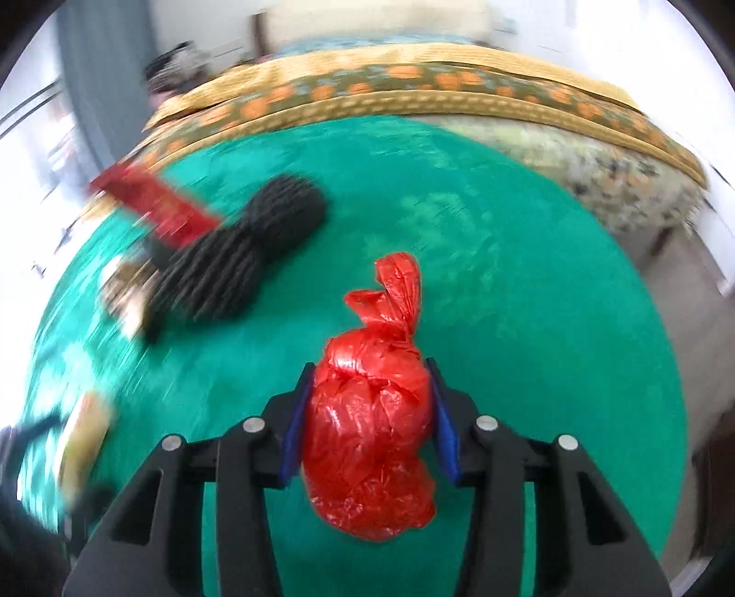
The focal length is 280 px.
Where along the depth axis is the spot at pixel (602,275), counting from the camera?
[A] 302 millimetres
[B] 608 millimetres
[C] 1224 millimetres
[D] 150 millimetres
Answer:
[D]
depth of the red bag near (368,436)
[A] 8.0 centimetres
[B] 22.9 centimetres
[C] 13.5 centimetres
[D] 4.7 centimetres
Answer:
[A]
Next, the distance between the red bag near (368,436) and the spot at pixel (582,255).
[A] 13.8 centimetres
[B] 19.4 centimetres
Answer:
[B]
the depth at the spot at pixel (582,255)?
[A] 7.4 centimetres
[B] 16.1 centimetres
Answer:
[B]
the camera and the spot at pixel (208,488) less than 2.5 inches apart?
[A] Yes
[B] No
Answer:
[B]
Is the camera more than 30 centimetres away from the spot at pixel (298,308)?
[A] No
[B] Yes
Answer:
[A]
